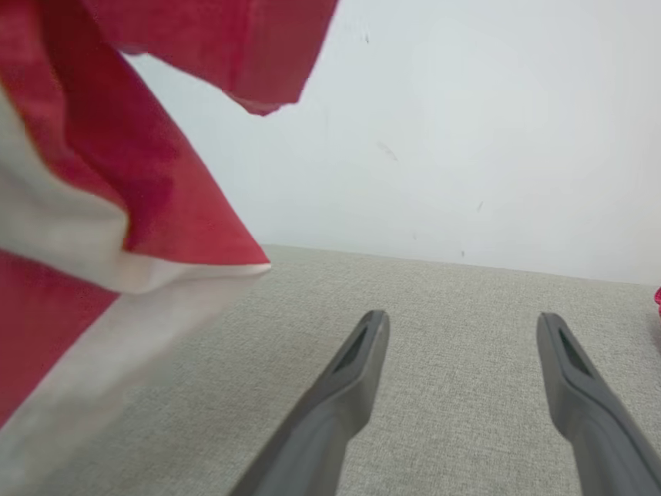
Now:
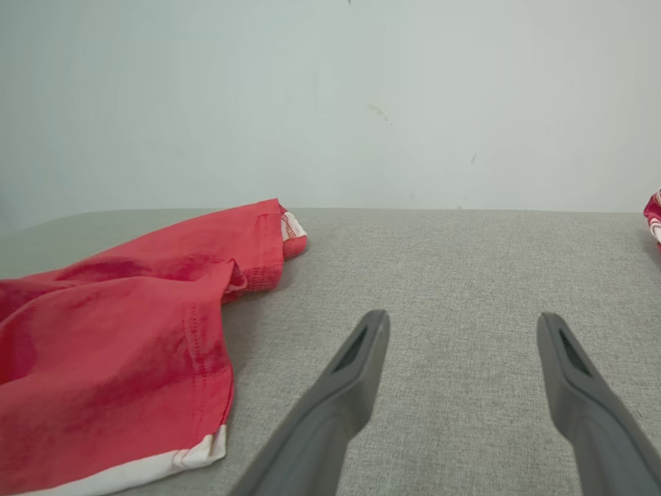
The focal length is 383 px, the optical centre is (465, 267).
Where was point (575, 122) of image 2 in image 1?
[588, 176]
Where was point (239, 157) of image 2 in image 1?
[241, 180]
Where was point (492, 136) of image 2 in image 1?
[501, 183]
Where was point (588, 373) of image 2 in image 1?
on the gripper
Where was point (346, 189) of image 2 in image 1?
[346, 222]
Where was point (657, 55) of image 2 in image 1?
out of view
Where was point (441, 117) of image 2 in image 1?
[450, 159]
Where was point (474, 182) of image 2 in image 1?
[479, 226]
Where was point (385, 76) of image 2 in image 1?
[396, 114]
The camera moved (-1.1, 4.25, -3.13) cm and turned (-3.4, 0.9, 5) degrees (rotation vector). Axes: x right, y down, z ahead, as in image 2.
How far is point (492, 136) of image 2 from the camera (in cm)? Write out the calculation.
In image 1: (501, 183)
Lens distortion: small
With the camera's turn undone = (501, 183) rotated by (3.4, -0.9, -5) degrees = (487, 156)
Disparity in y = 156 - 136 = 20 px
Pixels from centre = 156 - 267 = -111 px
Depth = (focal length * move down - pixels from centre * move ahead) / disparity = (383 * 4.25 - (-111) * (-3.13)) / 20 = (1627.75 - 347.43) / 20 = 1280.32 / 20 = 64.0 cm
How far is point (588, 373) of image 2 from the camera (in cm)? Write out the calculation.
In image 1: it moves with the camera, so can't triangulate
Depth by eye ≈ 8.5 cm
